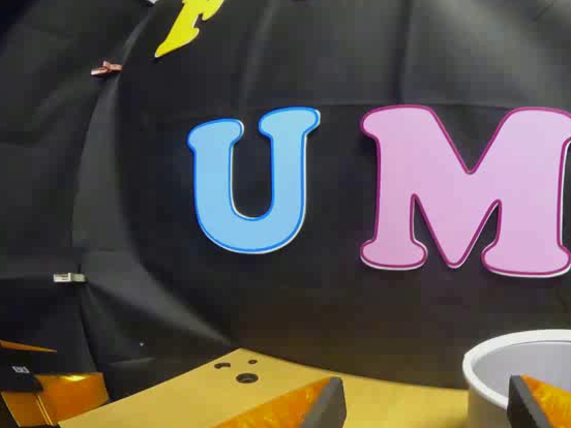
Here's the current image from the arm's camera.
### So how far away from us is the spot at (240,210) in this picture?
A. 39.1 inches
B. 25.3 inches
B

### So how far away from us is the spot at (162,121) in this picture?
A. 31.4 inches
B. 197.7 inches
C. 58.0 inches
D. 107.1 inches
A

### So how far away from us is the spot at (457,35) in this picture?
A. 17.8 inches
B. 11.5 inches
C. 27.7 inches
A

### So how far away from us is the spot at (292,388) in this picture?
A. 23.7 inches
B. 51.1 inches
A

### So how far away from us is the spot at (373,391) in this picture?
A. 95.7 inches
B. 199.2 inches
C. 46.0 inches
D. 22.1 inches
D

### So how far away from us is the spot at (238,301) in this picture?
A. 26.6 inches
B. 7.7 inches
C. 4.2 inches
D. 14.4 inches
A

